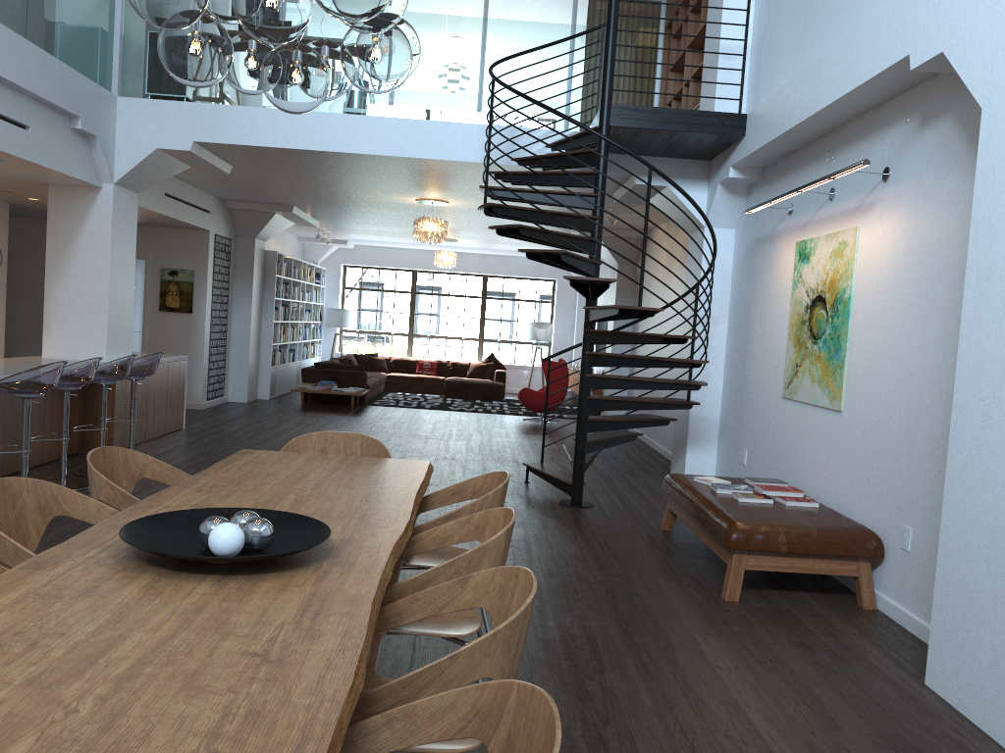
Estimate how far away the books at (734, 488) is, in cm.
589.0
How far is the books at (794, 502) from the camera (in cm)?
561.1
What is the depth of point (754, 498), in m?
5.612
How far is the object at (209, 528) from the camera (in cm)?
255.0
